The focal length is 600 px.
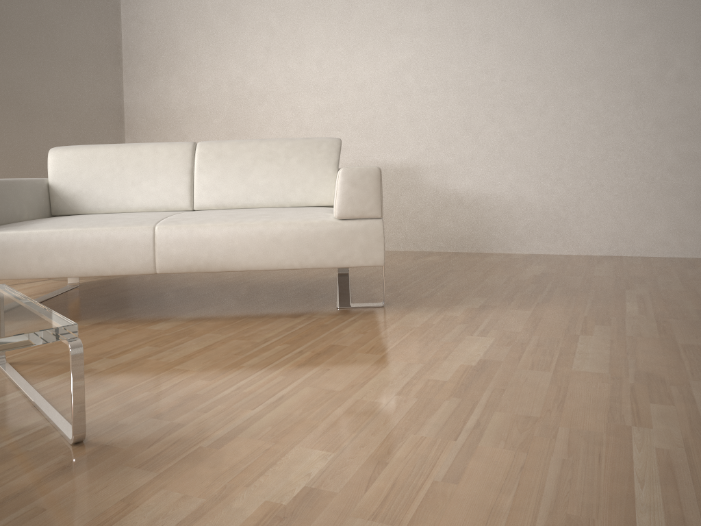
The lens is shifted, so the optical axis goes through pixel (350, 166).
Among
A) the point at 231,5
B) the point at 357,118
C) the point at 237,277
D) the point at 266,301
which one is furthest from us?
the point at 231,5

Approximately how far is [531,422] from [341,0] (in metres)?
3.53

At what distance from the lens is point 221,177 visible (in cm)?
293

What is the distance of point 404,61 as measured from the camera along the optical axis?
13.6 feet

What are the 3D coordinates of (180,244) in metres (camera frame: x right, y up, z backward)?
(-0.65, -0.30, -2.30)

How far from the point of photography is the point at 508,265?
133 inches

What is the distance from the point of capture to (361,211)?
232cm

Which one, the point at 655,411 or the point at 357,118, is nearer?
the point at 655,411

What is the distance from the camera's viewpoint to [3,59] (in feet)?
13.7

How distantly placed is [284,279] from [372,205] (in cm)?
107

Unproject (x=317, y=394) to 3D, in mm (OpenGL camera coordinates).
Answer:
(-82, -573, -1508)

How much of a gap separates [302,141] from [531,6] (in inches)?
71.8

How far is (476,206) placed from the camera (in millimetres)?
3940

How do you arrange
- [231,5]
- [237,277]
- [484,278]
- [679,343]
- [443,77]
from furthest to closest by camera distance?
[231,5] → [443,77] → [237,277] → [484,278] → [679,343]

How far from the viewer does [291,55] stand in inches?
177

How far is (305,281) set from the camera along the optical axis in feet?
10.2

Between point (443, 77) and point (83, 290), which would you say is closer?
point (83, 290)

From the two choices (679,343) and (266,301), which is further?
(266,301)

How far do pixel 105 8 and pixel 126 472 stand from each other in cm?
463

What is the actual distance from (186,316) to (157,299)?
1.40 feet

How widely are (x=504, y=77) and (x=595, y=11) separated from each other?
66 cm

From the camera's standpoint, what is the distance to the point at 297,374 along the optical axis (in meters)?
1.67

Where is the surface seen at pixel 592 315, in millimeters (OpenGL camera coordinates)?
(891, -546, -2206)
